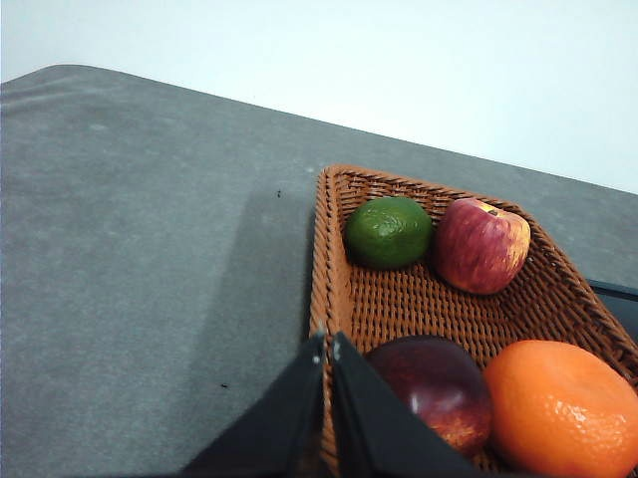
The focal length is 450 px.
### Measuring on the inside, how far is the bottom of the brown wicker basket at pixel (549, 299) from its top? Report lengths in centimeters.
5 centimeters.

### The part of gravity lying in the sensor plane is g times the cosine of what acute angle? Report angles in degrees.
31°.

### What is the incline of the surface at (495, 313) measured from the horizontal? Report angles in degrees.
2°.

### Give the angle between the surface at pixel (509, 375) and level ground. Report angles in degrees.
50°.

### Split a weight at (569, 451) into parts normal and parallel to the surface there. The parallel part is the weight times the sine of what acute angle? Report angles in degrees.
62°.

